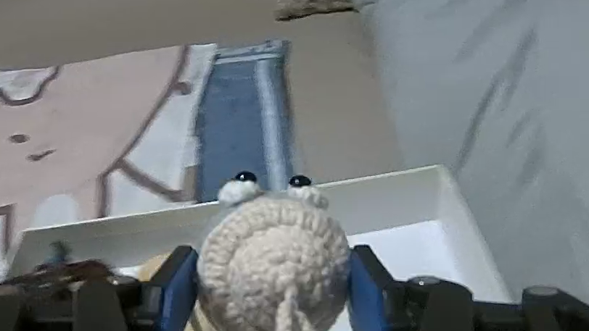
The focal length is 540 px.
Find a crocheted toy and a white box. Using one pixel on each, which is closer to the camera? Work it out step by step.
Crocheted toy: at (275, 261), depth ≈ 12.3 cm
White box: at (412, 218), depth ≈ 38.1 cm
Comparison: 12.3 < 38.1
Closer: crocheted toy
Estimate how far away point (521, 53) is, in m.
0.370
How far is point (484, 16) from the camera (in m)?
0.430
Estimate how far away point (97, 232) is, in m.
0.372
